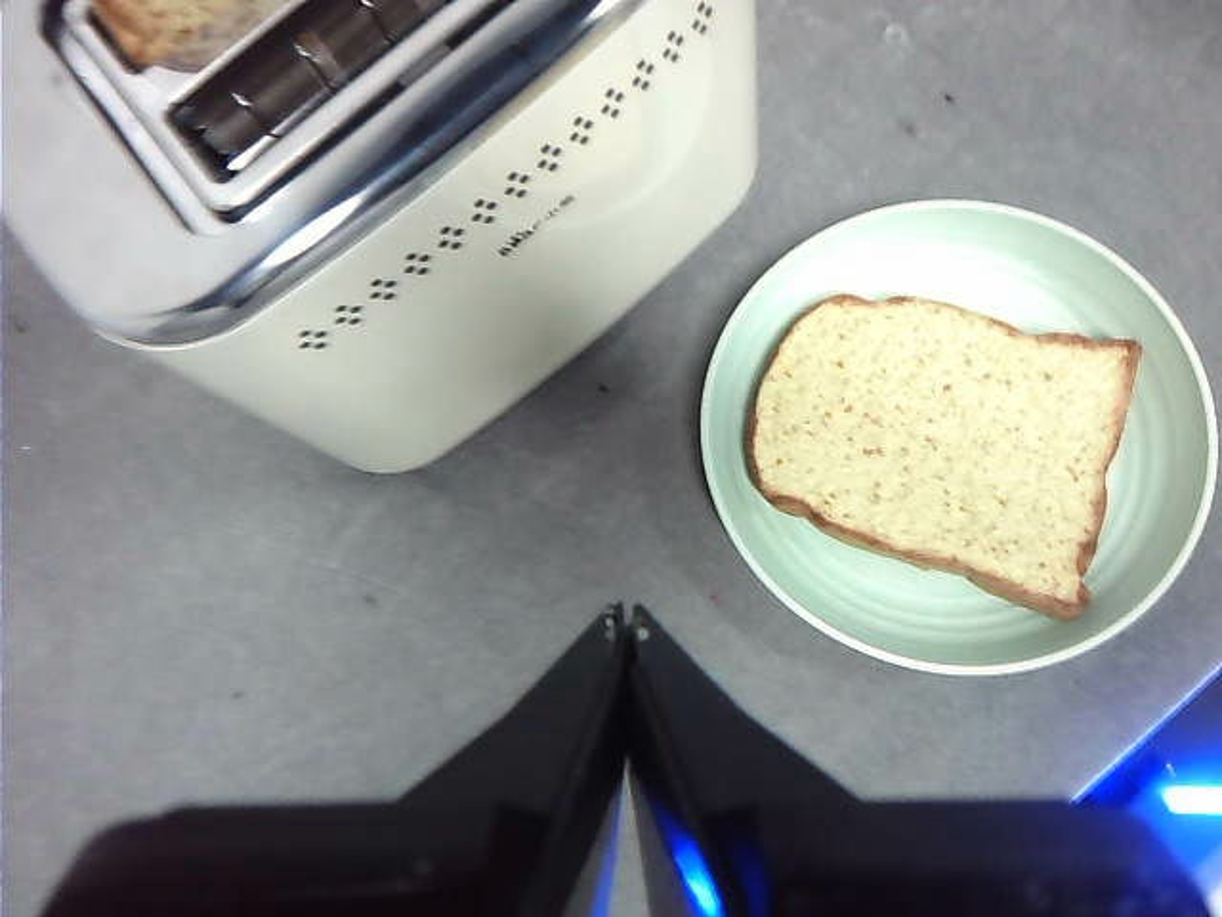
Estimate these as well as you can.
Q: How wide is the bread @ (944, 438) from the gripper's point of view, in mm? A rough figure will do.
A: 142
Q: Say which is more distant from the camera: the bread @ (944, 438) or the toaster.
A: bread
